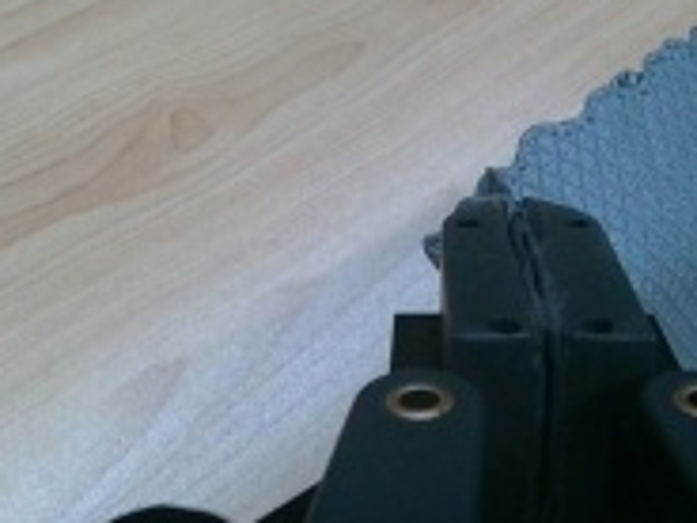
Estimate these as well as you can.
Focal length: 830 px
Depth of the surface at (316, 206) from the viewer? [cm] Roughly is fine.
22cm
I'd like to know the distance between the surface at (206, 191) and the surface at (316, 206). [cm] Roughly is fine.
3cm
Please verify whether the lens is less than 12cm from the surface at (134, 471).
No
